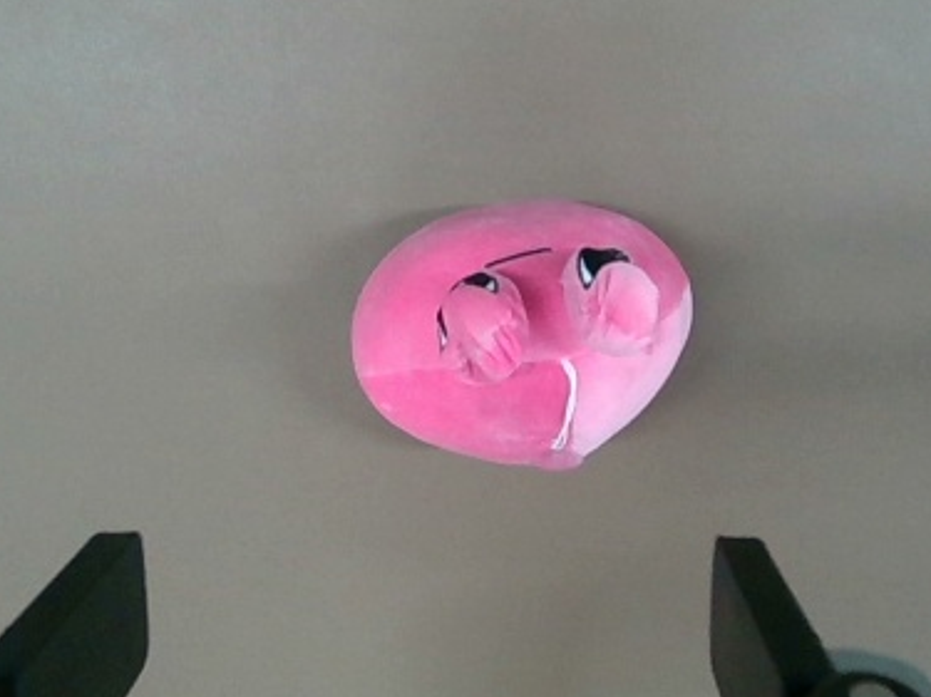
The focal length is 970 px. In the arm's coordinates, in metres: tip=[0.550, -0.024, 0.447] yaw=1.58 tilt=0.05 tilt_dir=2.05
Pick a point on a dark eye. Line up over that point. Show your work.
Dark eye: at (589, 259)
Going straight down, the gripper lands at: (440, 322)
Gap right in the picture: about 0.070 m
Gap up in the picture: about 0.029 m
Picture right, in the arm's axes = (cos(yaw), sin(yaw)) = (cos(1.58), sin(1.58)) = (-0.009, 1.000)
Picture up, in the arm's axes = (-sin(yaw), cos(yaw)) = (-1.000, -0.009)
Move = gap right * picture right + gap up * picture up = 0.070 * (-0.009, 1.000) + 0.029 * (-1.000, -0.009) = (-0.030, 0.070) m
Target = tip + move = (0.550, -0.024) + (-0.030, 0.070) = (0.520, 0.046) m
Length of the move = sqrt((-0.030)^2 + 0.070^2) = 0.076 m
Lined up to begin with (within 0.02 m)? 0.076 >= 0.02, so no
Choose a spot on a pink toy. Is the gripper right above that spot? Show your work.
Pink toy: at (522, 331)
Going straight down, the gripper lands at: (440, 322)
Gap right in the picture: about 0.039 m
Gap up in the picture: about -0.004 m
Picture right, in the arm's axes = (cos(yaw), sin(yaw)) = (cos(1.58), sin(1.58)) = (-0.009, 1.000)
Picture up, in the arm's axes = (-sin(yaw), cos(yaw)) = (-1.000, -0.009)
Move = gap right * picture right + gap up * picture up = 0.039 * (-0.009, 1.000) + (-0.004) * (-1.000, -0.009) = (0.004, 0.039) m
Target = tip + move = (0.550, -0.024) + (0.004, 0.039) = (0.554, 0.015) m
Length of the move = sqrt(0.004^2 + 0.039^2) = 0.039 m
Lined up (within 0.02 m)? 0.039 >= 0.02, so no
